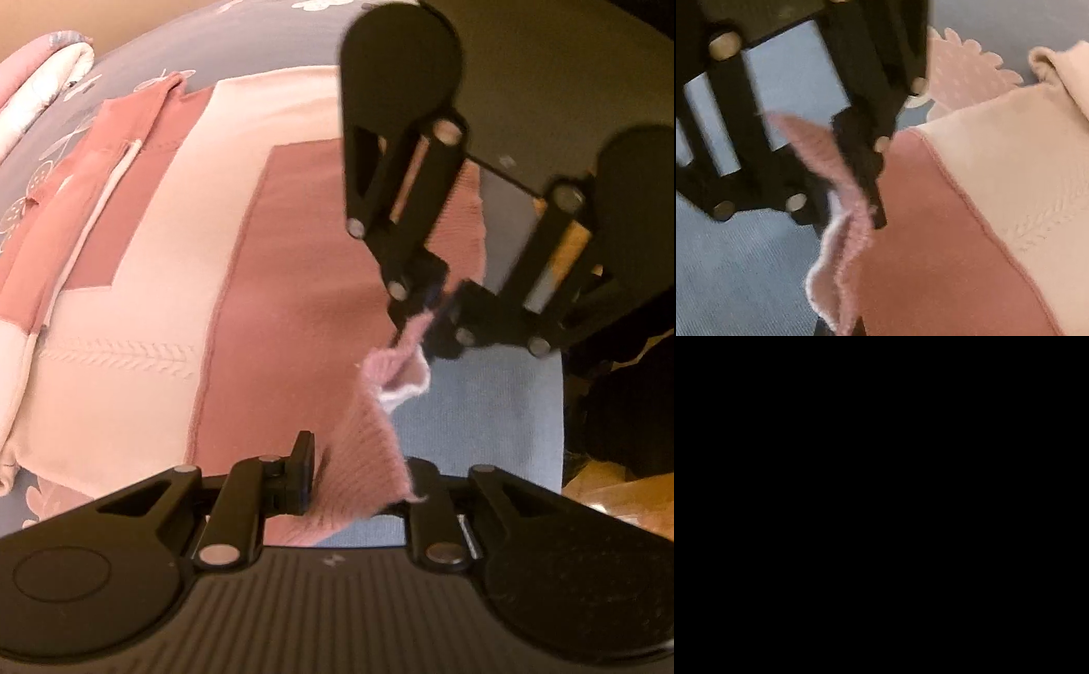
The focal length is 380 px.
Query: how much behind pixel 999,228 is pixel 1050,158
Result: Around 5.2 cm, I think.
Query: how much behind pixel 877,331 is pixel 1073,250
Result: Around 6.3 cm, I think.
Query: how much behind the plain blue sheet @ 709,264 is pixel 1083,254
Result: Around 6.6 cm, I think.
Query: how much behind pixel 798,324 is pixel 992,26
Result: Around 22.2 cm, I think.
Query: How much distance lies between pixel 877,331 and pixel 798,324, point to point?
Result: I get 4.0 cm.
